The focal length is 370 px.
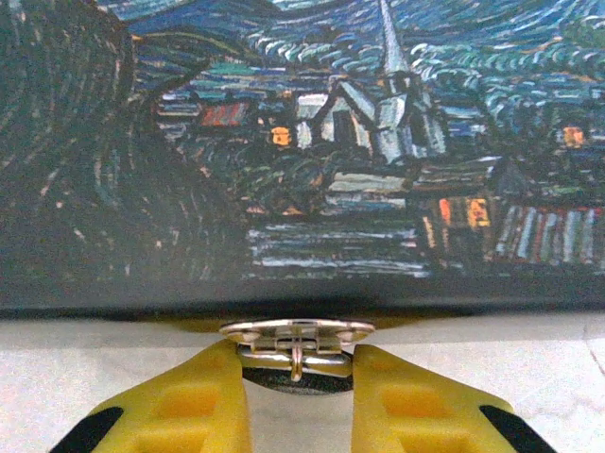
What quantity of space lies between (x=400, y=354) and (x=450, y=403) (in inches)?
2.47

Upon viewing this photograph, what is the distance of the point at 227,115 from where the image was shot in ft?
0.235

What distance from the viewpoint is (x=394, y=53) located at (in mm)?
73

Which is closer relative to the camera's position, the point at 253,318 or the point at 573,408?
the point at 253,318

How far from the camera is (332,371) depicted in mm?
89

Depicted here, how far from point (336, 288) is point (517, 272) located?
3.3 cm

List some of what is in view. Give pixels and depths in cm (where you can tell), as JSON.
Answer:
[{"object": "small dark metallic padlock", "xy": [297, 376]}, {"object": "silver clasp", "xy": [297, 332], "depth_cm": 7.5}, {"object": "blue-and-yellow swirling night-sky lid", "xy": [312, 142], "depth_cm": 7.0}]

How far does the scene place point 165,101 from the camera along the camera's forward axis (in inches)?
2.87

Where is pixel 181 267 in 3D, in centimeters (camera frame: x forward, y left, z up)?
(6.6, 2.1, -0.7)

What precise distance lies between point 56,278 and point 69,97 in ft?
0.120

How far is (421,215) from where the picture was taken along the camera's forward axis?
0.221 ft

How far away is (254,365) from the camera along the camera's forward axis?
88 millimetres

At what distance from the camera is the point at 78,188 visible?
70 mm

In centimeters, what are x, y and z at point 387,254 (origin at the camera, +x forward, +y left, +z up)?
(6.6, -1.6, -0.5)

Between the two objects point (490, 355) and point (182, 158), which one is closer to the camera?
point (182, 158)

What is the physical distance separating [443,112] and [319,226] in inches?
1.30

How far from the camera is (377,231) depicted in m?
0.067
